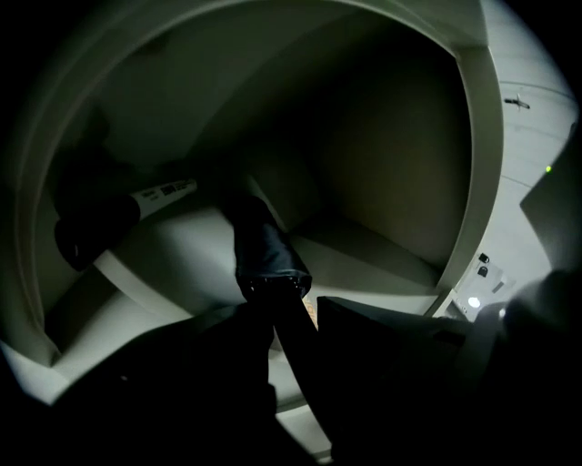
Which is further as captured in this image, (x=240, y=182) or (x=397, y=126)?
(x=240, y=182)

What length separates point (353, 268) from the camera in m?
0.252

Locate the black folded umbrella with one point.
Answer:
(260, 245)

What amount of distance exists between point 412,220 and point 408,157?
0.326ft

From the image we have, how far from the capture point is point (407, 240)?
20.4 cm

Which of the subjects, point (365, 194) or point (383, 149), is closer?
point (383, 149)

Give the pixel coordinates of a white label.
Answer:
[164, 191]

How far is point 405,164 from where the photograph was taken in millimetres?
135

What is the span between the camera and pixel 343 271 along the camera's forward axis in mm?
256

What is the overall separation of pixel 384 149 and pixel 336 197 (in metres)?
0.217

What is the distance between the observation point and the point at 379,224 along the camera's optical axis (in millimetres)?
258

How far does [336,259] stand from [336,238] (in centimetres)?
7.1

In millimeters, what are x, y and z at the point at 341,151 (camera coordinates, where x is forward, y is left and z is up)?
(234, -95, 155)

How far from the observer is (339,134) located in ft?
0.681

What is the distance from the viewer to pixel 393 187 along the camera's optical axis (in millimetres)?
176

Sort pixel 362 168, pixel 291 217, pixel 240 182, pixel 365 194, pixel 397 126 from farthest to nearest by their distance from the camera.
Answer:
1. pixel 291 217
2. pixel 240 182
3. pixel 365 194
4. pixel 362 168
5. pixel 397 126

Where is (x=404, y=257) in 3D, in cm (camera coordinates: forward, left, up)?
(21.0, -20.6, -4.7)

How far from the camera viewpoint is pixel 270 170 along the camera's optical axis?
1.208ft
